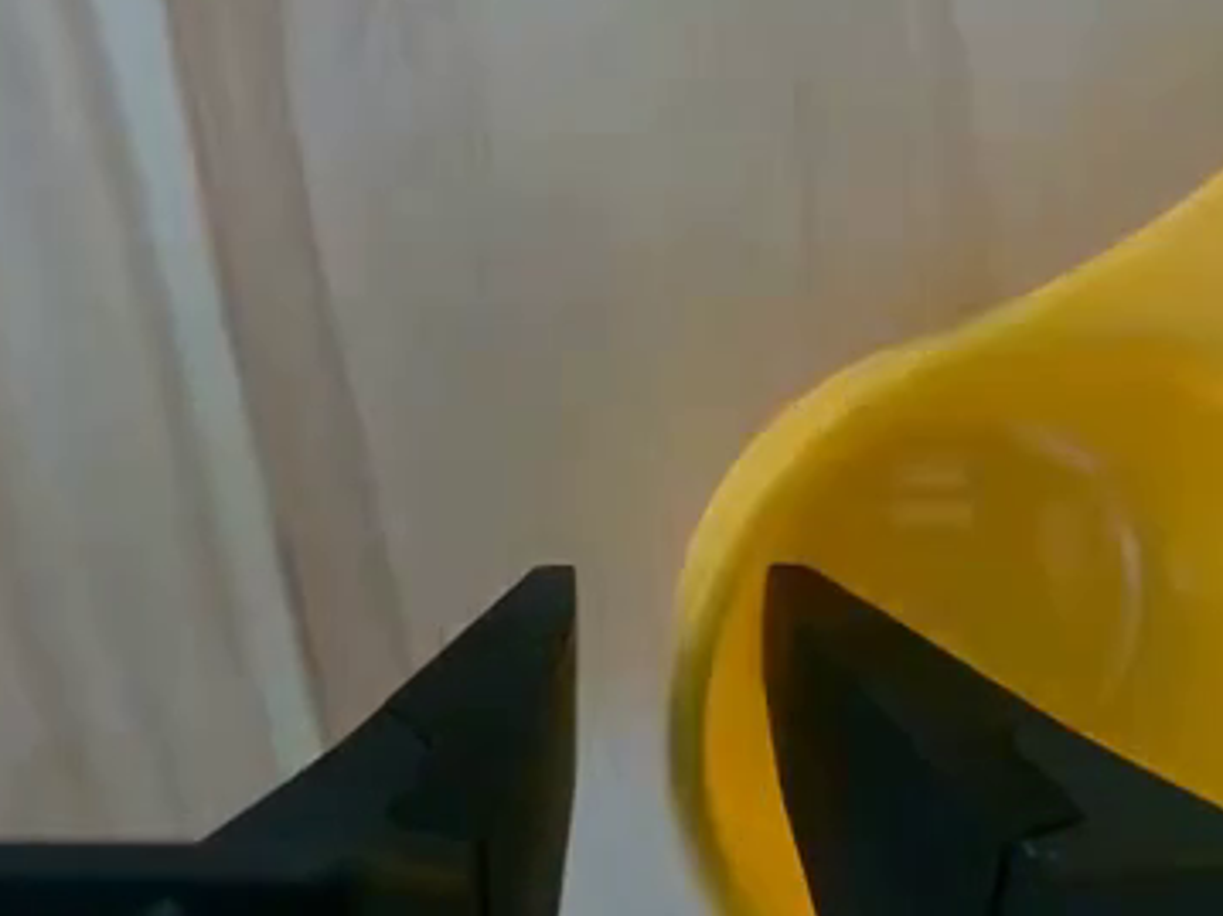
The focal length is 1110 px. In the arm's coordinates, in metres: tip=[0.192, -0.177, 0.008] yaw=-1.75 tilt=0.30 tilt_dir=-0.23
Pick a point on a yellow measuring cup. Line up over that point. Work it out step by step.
Yellow measuring cup: at (1207, 488)
Going straight down, the gripper lands at: (665, 577)
Gap right in the picture ~ 0.063 m
Gap up in the picture ~ 0.010 m
Picture right, in the arm's axes = (cos(yaw), sin(yaw)) = (cos(-1.75), sin(-1.75)) = (-0.178, -0.984)
Picture up, in the arm's axes = (-sin(yaw), cos(yaw)) = (0.984, -0.178)
Move = gap right * picture right + gap up * picture up = 0.063 * (-0.178, -0.984) + 0.010 * (0.984, -0.178) = (-0.001, -0.064) m
New position = tip + move = (0.192, -0.177) + (-0.001, -0.064) = (0.191, -0.241) m
Length of the move = sqrt((-0.001)**2 + (-0.064)**2) = 0.064 m
Lined up to begin with (within 0.02 m)? 0.064 >= 0.02, so no
